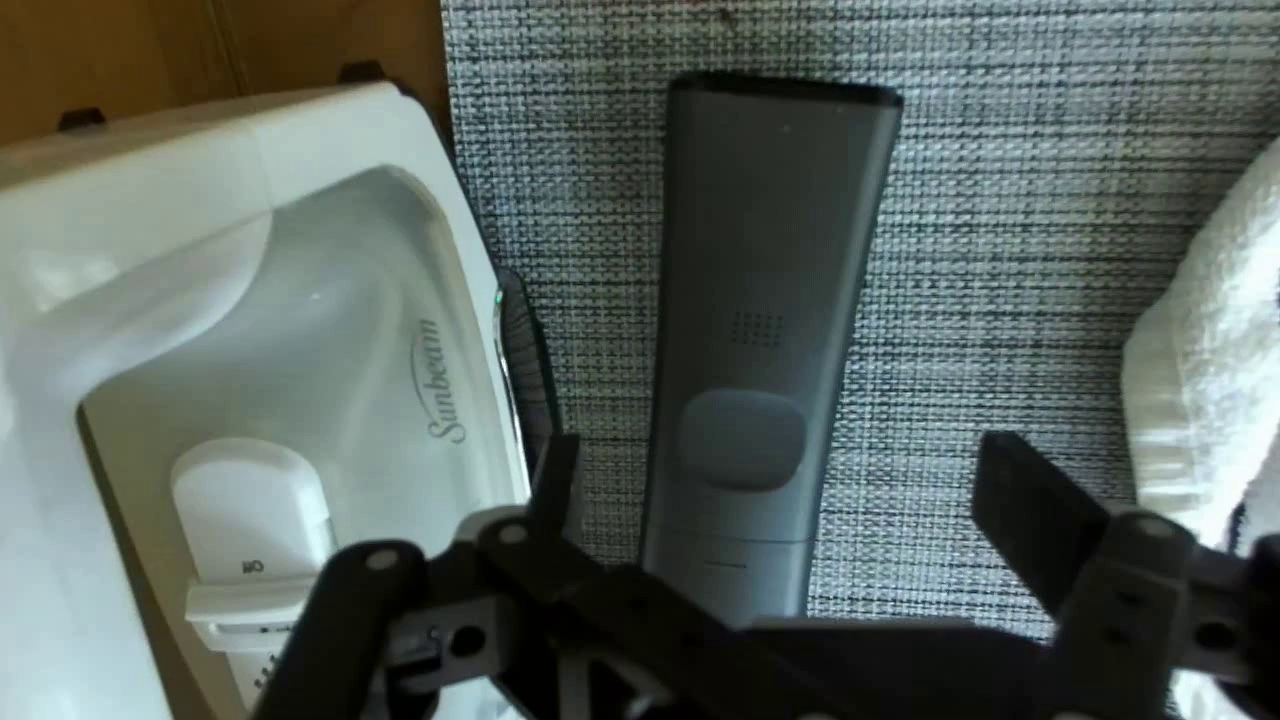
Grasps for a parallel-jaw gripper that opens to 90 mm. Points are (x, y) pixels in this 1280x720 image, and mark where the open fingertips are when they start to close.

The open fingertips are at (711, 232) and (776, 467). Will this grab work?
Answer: No

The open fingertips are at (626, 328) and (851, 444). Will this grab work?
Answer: Yes

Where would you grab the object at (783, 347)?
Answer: [[616, 339], [877, 369]]

